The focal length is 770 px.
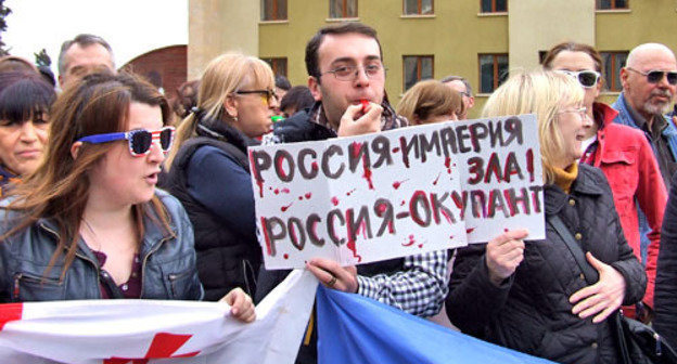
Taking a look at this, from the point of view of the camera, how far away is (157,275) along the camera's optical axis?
2.59m

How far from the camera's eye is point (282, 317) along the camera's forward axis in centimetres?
266

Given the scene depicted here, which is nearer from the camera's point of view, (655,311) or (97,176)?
(97,176)

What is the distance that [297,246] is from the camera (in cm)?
258

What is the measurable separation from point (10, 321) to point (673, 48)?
26.3m

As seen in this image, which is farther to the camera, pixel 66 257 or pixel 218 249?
pixel 218 249

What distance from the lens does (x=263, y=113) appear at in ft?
12.9

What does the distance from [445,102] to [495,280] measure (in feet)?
6.66

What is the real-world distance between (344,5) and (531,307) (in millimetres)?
25427

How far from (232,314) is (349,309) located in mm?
413

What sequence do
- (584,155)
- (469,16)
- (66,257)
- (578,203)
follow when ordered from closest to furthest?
(66,257) < (578,203) < (584,155) < (469,16)

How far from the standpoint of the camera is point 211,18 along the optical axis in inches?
1073

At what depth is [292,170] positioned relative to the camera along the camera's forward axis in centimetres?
256

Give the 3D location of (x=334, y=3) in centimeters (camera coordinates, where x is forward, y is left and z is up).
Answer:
(2739, 13, 634)

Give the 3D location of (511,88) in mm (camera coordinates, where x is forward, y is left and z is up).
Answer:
(3229, -724, 393)

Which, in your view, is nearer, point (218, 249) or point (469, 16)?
point (218, 249)

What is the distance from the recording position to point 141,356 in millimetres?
2475

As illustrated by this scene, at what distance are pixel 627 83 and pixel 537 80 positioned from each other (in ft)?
7.56

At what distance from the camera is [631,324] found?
293cm

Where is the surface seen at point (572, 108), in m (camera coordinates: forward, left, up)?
(3.12, -0.94, 0.30)

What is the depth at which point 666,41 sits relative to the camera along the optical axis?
2534cm

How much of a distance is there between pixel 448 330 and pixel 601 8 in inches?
1022

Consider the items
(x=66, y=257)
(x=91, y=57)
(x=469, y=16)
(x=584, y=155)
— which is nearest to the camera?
(x=66, y=257)
